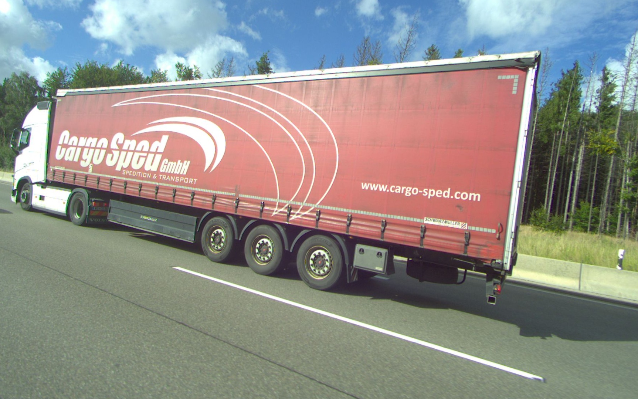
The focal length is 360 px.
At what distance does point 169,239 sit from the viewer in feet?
34.5

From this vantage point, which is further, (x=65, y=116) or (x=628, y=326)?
(x=65, y=116)

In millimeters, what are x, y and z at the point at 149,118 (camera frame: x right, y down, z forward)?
(-4389, -2007, 9359)

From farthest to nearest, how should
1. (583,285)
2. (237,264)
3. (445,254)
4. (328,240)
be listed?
(583,285)
(237,264)
(328,240)
(445,254)

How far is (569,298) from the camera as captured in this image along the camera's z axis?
32.1 feet

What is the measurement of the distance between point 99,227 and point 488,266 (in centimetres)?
998

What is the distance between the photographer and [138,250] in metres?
8.07

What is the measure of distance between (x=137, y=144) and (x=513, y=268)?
900 centimetres

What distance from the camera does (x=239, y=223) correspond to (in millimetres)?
7995

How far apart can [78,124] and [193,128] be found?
5.18 metres

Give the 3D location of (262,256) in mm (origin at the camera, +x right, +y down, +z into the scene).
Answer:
(-1140, 1115, 7382)

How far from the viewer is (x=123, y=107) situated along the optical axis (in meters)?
9.96

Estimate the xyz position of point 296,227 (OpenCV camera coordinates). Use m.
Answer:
(-0.47, 0.57, 7.52)

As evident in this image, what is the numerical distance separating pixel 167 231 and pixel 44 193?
252 inches

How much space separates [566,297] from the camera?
9.76 metres

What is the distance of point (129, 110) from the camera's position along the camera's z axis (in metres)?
9.81

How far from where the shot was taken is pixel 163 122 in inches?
357

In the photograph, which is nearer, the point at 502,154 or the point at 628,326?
the point at 502,154

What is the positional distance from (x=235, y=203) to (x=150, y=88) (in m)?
4.25

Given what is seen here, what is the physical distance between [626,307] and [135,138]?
13374 millimetres

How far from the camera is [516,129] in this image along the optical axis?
206 inches

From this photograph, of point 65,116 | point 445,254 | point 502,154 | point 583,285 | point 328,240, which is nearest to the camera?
point 502,154

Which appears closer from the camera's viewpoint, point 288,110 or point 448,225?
point 448,225
